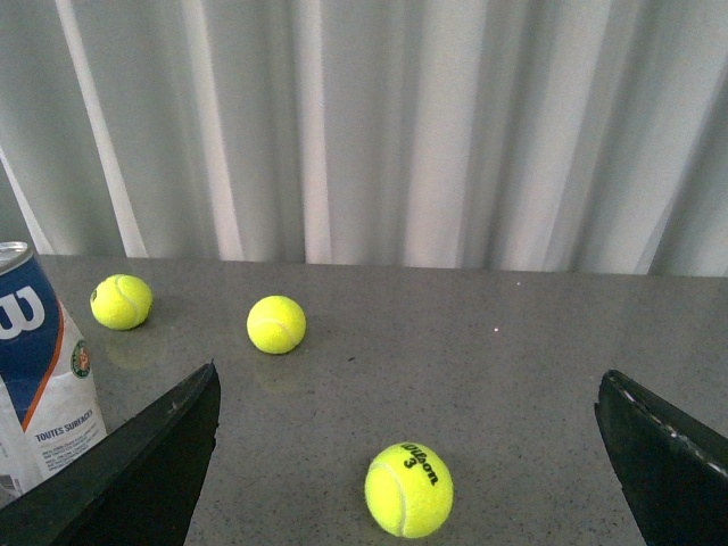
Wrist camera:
### The can at (51, 421) on the left side of the tool? Return a boolean.
true

### Looking down the gripper's axis, how far ahead of the tips is the can at (51, 421), in cm? A rough figure will do.
roughly 13 cm

